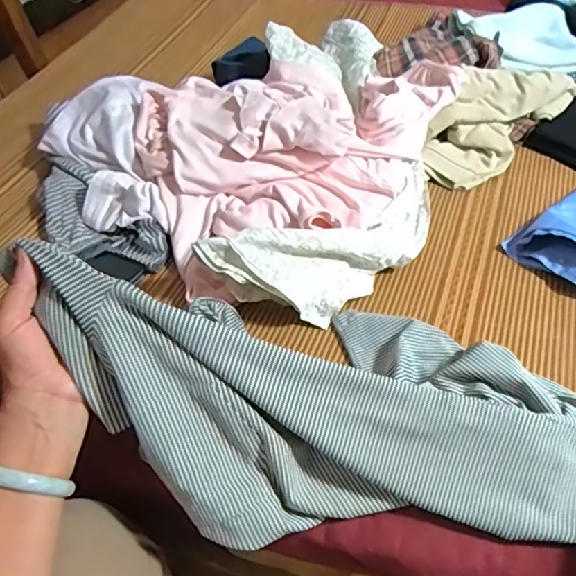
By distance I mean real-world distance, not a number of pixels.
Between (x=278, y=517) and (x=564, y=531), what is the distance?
230 mm

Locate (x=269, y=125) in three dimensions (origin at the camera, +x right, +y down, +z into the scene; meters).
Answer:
(-0.020, -0.198, 0.660)

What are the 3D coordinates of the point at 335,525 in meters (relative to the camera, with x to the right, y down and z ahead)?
(0.041, 0.206, 0.429)

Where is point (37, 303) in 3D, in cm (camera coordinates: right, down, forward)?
(-19.3, 1.4, 42.0)

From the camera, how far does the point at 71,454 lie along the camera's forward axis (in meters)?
0.417

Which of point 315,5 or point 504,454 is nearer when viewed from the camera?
point 504,454

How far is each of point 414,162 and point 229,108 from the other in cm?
25.8

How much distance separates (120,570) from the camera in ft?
1.502

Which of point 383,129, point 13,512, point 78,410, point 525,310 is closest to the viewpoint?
point 13,512

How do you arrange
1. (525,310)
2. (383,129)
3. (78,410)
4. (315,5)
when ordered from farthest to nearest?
(315,5) > (383,129) > (525,310) > (78,410)

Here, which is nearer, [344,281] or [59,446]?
[59,446]

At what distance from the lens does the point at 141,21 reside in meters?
1.105

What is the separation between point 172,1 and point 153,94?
20.17 inches

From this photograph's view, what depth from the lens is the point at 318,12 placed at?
3.624 feet

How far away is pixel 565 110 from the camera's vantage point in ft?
2.594

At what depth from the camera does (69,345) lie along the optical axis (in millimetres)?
419

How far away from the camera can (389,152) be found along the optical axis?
0.704 meters

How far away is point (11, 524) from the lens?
37.7cm

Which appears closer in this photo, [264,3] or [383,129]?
[383,129]

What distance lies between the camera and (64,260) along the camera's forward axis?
1.392ft

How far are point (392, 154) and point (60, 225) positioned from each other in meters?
0.445

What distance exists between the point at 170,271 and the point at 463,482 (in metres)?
0.414

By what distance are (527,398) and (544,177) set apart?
42.5 centimetres
